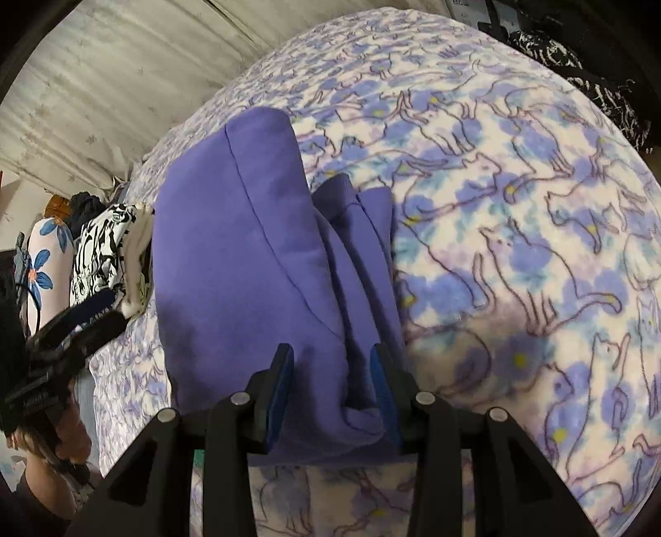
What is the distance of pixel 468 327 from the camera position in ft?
0.568

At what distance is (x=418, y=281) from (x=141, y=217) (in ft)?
1.918

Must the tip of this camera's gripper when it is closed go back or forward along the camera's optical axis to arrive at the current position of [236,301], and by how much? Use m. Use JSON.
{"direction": "forward", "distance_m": 0.030}

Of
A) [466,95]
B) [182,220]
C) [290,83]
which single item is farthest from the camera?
[290,83]

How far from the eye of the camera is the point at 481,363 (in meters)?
0.159

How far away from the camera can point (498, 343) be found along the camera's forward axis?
15.6 cm

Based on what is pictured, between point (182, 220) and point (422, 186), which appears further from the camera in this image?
point (422, 186)

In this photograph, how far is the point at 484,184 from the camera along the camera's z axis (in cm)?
19.7

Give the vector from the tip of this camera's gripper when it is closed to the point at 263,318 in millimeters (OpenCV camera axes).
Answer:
(-43, -15, 23)

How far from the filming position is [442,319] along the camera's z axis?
0.612 ft

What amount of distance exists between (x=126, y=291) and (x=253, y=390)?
50.3 centimetres

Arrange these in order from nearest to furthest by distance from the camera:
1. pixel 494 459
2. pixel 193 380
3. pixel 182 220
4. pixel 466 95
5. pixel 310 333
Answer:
pixel 494 459 < pixel 310 333 < pixel 193 380 < pixel 182 220 < pixel 466 95

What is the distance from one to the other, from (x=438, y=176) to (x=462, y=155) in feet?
0.127

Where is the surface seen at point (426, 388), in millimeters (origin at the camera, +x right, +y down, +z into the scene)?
(74, 81, 175)

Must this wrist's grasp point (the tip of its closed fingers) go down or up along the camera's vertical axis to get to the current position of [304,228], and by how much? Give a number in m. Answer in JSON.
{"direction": "up", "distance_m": 0.072}

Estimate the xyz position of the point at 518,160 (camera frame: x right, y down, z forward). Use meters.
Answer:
(0.190, -0.126, 0.182)

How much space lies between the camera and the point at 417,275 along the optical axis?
0.210 metres

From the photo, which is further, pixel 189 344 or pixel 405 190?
pixel 405 190

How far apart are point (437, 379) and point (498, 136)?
0.846ft

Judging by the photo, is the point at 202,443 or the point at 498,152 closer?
the point at 202,443

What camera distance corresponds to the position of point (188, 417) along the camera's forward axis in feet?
0.219

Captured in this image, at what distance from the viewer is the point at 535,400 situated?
0.124 meters

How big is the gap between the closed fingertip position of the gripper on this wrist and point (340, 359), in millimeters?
5

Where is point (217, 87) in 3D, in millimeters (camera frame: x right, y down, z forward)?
(-527, -909, 819)

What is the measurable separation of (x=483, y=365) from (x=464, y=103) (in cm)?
30.6

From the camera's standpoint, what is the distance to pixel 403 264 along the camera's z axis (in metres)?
0.220

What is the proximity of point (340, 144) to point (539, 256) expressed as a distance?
0.894ft
